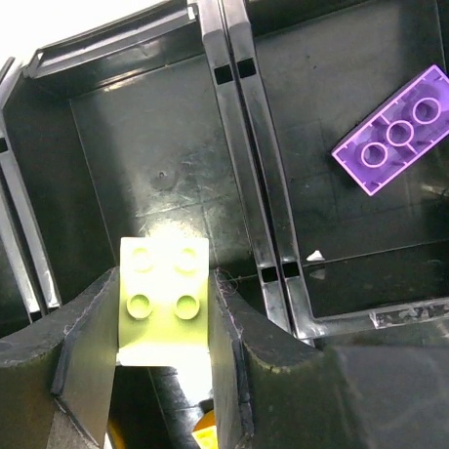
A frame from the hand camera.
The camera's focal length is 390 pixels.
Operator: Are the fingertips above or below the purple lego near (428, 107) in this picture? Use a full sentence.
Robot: The fingertips appear below the purple lego near (428, 107) in the picture.
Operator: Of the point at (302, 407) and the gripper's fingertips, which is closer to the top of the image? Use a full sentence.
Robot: The gripper's fingertips are closer to the top edge than the point at (302, 407).
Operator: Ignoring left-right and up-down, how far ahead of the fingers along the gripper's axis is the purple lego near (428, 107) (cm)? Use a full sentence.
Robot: Looking down the gripper's axis, the fingertips are behind the purple lego near (428, 107) by 9.3 centimeters.
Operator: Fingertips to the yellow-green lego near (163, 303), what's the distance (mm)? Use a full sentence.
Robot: Measured from the fingertips, the yellow-green lego near (163, 303) is 12 millimeters away.
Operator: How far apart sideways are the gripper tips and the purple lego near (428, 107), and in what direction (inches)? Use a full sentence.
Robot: Laterally, the purple lego near (428, 107) lies away from the gripper tips by 5.2 inches to the right.
